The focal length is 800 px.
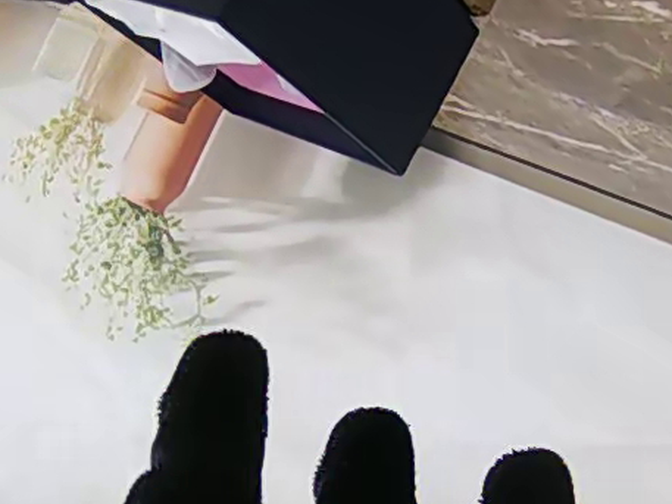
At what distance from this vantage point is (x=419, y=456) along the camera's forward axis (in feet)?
2.047

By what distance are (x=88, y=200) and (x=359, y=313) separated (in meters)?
0.320

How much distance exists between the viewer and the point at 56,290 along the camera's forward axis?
806mm

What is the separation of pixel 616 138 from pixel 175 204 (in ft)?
1.450

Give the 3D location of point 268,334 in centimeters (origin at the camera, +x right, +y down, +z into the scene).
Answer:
(-6.0, 7.3, 70.4)

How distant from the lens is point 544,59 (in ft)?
1.270

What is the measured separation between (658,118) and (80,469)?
594mm

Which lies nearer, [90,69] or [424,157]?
[424,157]

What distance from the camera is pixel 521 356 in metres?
0.617

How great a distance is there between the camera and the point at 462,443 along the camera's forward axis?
0.616 metres

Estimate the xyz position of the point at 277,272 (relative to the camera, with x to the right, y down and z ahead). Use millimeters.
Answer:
(-53, 19, 714)

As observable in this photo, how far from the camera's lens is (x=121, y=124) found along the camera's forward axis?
0.816m

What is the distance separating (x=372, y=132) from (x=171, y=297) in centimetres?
44.1

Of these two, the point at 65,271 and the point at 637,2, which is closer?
the point at 637,2

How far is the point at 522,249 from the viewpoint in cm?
63.7

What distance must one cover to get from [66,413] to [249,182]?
0.290m

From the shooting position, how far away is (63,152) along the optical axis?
84.3 cm

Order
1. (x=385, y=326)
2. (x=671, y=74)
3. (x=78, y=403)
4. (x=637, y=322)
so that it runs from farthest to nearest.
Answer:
(x=78, y=403) > (x=385, y=326) > (x=637, y=322) > (x=671, y=74)

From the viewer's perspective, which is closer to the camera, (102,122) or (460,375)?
(460,375)

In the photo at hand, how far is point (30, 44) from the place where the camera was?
3.014 feet

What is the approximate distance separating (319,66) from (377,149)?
5.5 cm

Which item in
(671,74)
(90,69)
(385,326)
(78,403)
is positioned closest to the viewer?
(671,74)

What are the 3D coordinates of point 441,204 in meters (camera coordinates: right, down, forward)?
(0.084, -0.036, 0.670)
